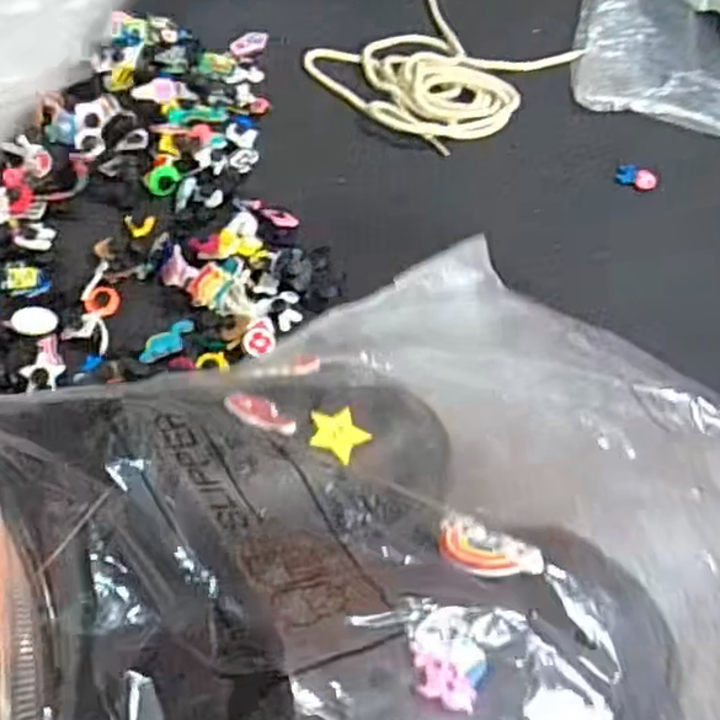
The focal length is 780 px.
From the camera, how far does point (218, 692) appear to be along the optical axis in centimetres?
20.2

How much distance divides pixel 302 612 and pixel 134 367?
11.82 inches

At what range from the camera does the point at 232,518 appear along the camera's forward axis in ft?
0.798

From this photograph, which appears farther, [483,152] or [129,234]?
[483,152]

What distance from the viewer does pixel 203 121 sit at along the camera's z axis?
60.3 centimetres

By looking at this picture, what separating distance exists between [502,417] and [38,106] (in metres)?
0.445

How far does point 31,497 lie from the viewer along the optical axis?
0.231 m

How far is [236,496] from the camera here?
25.1 cm

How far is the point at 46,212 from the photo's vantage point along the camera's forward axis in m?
0.544

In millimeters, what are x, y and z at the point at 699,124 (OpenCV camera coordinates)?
(270, -190, 652)

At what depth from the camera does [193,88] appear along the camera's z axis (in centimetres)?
61.4

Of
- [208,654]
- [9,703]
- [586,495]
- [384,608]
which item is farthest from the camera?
[586,495]

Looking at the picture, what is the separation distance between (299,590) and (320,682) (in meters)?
0.027

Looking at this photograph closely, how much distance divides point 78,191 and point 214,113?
0.128 metres

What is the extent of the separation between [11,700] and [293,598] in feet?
0.257

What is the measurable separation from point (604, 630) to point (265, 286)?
34.1cm

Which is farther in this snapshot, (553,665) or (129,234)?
(129,234)

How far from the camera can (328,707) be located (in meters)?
0.209

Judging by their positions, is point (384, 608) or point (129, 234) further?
point (129, 234)

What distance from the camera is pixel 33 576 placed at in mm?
211

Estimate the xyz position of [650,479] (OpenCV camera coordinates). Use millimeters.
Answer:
(128, 53, 364)

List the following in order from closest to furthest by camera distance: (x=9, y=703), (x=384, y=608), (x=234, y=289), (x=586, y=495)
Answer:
(x=9, y=703) → (x=384, y=608) → (x=586, y=495) → (x=234, y=289)

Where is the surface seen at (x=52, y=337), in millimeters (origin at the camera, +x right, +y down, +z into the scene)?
(-201, -14, 491)
